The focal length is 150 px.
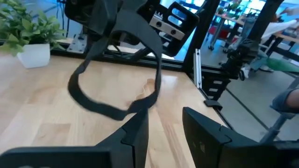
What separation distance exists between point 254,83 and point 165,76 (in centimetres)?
312.5

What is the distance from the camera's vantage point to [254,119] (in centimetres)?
189.9

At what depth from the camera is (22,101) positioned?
0.970ft

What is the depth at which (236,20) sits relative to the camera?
3733 mm

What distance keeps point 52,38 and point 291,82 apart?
473.6 cm

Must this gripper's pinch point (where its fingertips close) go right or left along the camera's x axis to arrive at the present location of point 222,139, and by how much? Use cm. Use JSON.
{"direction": "right", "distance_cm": 1.9}

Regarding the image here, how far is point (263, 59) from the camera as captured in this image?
11.008 ft

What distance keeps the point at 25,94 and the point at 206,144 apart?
0.37 meters

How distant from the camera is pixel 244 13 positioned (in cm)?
366.2

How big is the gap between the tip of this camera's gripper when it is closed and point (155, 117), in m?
0.25

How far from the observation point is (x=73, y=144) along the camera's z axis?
24.9 centimetres

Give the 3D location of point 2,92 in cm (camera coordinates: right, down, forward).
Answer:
(-29.7, 1.3, 30.1)

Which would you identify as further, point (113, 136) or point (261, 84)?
point (261, 84)

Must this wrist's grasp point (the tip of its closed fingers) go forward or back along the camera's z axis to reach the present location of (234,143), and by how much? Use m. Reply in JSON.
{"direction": "back", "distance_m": 0.052}

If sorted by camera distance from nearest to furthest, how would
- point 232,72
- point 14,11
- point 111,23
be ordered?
point 111,23 < point 14,11 < point 232,72

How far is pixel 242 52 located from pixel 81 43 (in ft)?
2.07

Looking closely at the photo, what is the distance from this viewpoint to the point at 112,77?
449 millimetres

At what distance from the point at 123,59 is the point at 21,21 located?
0.28m

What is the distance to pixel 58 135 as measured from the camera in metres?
0.26

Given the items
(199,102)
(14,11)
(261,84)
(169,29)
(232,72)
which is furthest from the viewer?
(261,84)

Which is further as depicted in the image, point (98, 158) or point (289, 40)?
point (289, 40)

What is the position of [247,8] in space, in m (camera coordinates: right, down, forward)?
(2.338, -1.845, 3.605)

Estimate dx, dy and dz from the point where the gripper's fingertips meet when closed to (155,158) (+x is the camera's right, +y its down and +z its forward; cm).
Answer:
(-0.2, 10.9, 15.8)

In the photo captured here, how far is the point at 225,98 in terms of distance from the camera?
7.136 feet

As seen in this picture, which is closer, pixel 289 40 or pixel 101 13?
pixel 101 13

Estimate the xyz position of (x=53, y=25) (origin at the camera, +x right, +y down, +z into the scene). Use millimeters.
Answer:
(-232, -143, 358)

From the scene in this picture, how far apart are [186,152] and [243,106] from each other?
2206 millimetres
